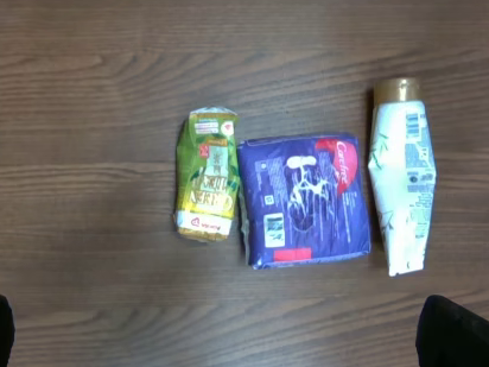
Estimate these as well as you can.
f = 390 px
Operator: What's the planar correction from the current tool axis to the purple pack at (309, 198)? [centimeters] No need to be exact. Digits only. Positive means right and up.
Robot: (10, -11)
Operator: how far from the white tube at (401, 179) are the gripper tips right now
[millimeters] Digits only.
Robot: 381
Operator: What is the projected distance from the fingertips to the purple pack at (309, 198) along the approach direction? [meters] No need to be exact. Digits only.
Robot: 0.26
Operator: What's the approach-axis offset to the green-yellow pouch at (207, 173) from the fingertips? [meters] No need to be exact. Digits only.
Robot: 0.29
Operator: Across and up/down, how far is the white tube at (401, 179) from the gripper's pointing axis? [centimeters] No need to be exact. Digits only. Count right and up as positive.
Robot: (21, -11)
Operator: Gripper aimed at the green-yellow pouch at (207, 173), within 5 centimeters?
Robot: No
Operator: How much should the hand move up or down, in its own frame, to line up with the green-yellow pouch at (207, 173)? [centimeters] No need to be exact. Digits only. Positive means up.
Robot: -10
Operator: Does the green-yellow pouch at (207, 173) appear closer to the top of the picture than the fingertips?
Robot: Yes
